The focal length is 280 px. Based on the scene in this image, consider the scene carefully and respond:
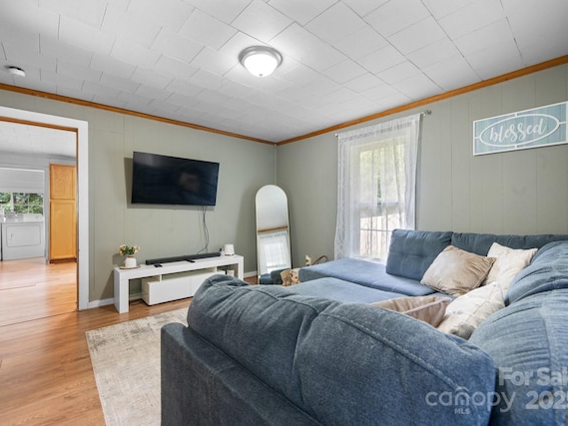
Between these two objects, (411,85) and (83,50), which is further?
(411,85)

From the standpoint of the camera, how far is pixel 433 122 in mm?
3233

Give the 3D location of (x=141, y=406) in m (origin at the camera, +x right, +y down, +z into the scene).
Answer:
(-0.87, 1.18, 1.70)

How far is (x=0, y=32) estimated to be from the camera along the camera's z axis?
6.67 feet

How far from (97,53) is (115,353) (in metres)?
2.47

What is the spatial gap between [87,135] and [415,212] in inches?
160

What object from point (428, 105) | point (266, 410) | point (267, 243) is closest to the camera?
point (266, 410)

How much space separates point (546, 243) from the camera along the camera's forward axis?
7.37 feet

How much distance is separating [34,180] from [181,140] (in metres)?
6.05

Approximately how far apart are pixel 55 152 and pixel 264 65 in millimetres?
6228

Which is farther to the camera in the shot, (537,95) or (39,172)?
(39,172)

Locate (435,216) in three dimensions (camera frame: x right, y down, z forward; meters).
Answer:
(1.74, 0.05, 3.24)

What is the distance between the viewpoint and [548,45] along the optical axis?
7.33ft

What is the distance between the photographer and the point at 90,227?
11.2 ft

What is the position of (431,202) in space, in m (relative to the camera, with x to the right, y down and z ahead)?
(1.72, -0.13, 3.27)

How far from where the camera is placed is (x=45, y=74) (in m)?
2.66

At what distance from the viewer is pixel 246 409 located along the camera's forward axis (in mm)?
655

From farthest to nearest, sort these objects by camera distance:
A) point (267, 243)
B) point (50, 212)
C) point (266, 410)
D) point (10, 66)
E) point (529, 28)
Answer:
point (50, 212) → point (267, 243) → point (10, 66) → point (529, 28) → point (266, 410)

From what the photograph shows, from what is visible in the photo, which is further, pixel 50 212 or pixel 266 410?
pixel 50 212

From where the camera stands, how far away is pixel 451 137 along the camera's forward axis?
3.11 metres

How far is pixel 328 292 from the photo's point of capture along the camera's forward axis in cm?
229

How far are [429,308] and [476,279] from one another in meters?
1.65

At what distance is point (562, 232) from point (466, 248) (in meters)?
0.77
